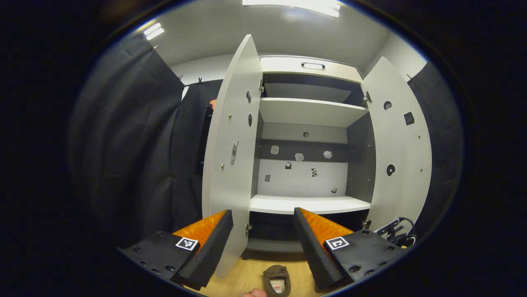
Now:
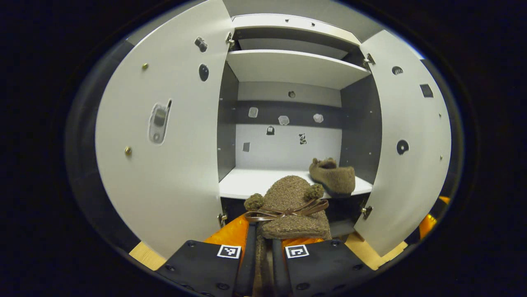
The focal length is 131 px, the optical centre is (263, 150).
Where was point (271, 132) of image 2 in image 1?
[289, 166]
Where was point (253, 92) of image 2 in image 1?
[274, 132]
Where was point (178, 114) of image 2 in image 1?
[240, 149]
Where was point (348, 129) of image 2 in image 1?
[352, 162]
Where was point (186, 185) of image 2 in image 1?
[237, 195]
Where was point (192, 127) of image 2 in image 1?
[244, 158]
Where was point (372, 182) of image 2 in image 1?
[370, 201]
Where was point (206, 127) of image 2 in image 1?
[249, 159]
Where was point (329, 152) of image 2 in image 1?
[336, 183]
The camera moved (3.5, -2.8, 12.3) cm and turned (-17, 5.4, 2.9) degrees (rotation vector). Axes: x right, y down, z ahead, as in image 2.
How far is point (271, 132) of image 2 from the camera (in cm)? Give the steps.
In image 1: (289, 166)
Lens distortion: small
Corrected for the turn = (289, 166) rotated by (17, -5.4, -2.9) degrees = (276, 126)
Shift in y = 126 - 132 = -6 px, too small to triangulate
Depth by eye ≈ 57.3 cm
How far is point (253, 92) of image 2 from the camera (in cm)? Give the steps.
In image 1: (274, 132)
Lens distortion: too large to triangulate
Depth by eye ≈ 53.5 cm
